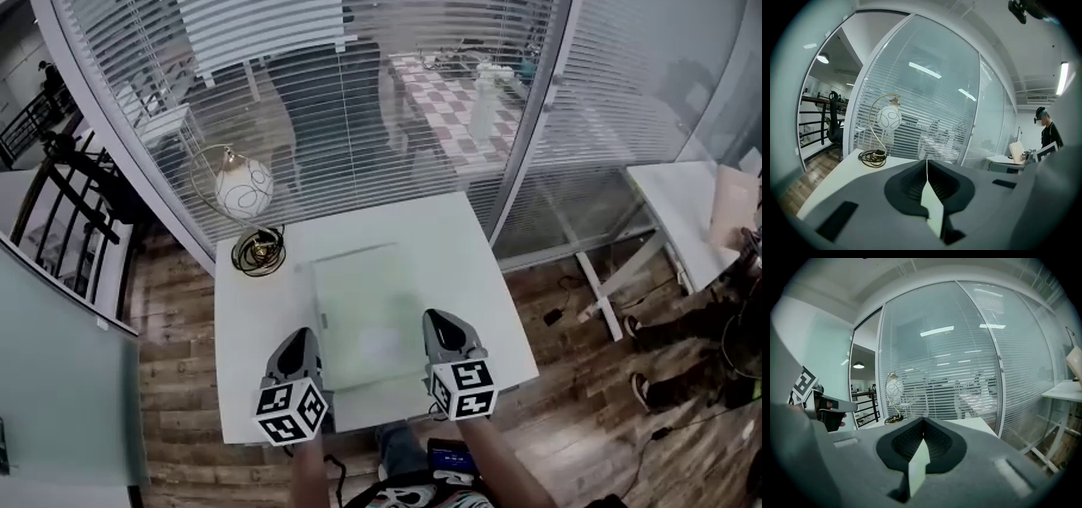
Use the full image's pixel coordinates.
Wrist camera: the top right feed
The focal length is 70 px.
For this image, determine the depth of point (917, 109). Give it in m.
0.507 meters
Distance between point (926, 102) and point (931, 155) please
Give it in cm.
43.2 centimeters
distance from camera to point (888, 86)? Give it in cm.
42.6 centimeters
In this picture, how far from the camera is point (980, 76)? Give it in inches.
27.4 inches
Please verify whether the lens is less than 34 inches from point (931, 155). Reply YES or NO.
YES
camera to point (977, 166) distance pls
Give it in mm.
842 millimeters
